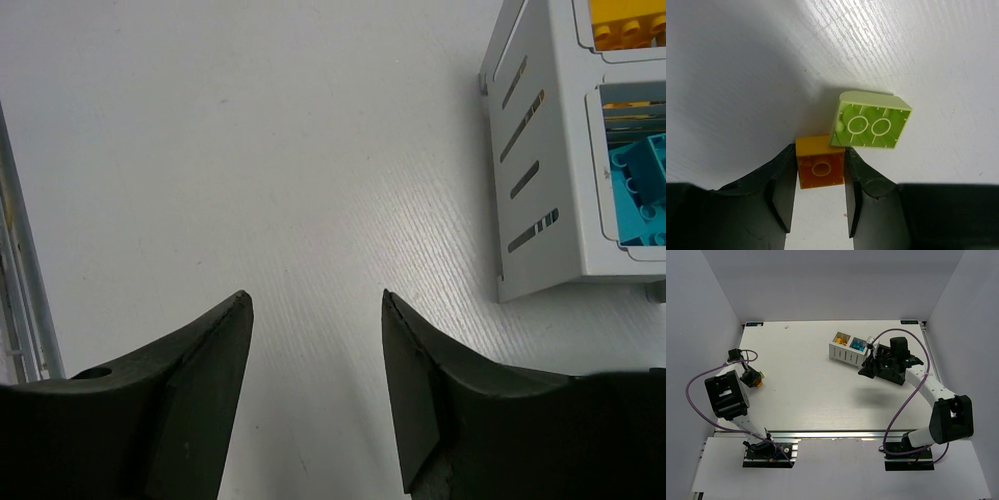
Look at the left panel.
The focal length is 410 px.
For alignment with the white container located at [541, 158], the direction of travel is right.
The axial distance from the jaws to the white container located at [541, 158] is 8.8 centimeters.
